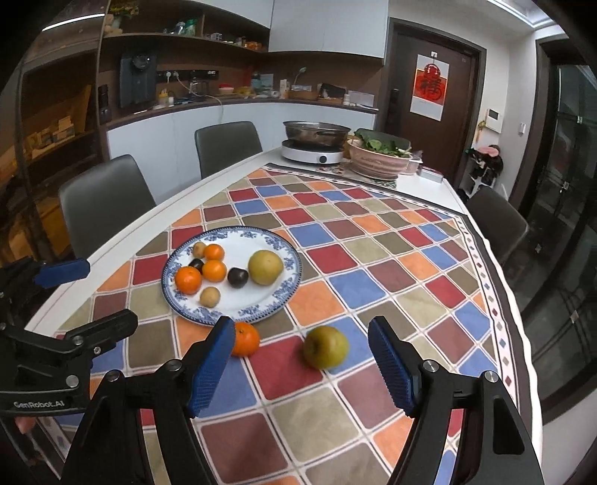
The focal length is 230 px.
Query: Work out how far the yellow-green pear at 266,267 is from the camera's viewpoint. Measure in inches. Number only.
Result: 11.8
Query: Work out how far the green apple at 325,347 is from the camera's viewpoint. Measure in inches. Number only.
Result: 8.5
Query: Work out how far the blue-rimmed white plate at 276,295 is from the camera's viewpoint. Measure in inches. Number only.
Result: 11.9
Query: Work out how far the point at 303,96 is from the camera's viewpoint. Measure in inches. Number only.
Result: 67.7
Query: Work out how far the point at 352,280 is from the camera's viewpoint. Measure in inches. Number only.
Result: 13.8
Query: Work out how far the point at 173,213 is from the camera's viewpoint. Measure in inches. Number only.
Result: 18.6
